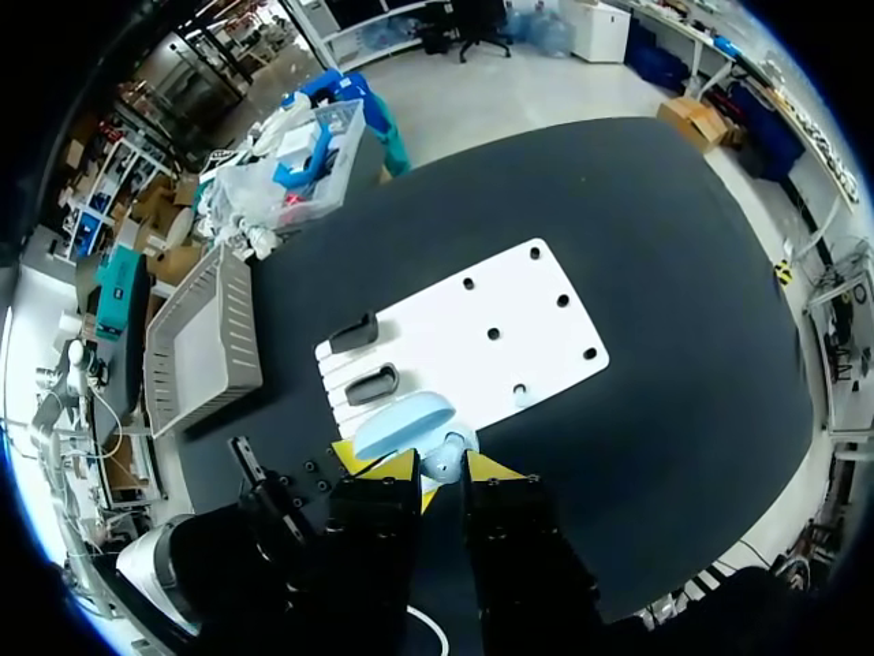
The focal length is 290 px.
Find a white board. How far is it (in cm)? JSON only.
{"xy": [441, 342], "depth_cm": 29.9}
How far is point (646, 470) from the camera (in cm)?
23.4
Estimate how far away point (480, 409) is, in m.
0.279
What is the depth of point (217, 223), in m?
0.711
